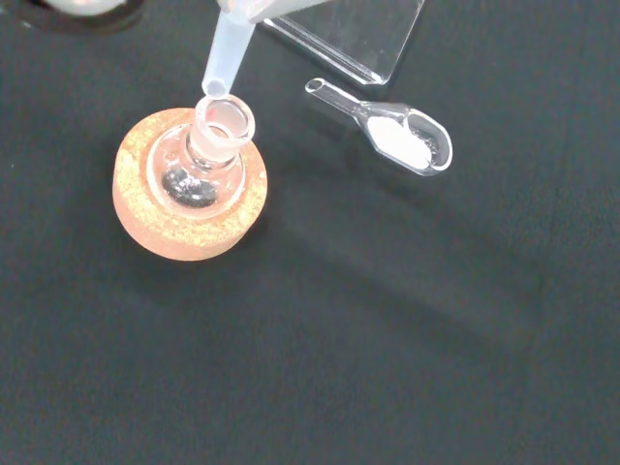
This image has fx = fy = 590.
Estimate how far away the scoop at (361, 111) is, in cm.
39.0
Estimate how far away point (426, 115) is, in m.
0.386
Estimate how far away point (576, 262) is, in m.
0.427
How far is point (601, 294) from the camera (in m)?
0.426
